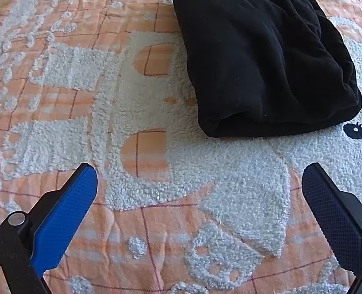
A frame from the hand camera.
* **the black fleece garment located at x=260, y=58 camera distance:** 9 inches
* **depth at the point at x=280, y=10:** 10 inches
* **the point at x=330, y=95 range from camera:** 8 inches
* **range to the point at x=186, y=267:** 8 inches
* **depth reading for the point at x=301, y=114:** 9 inches
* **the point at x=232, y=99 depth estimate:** 8 inches
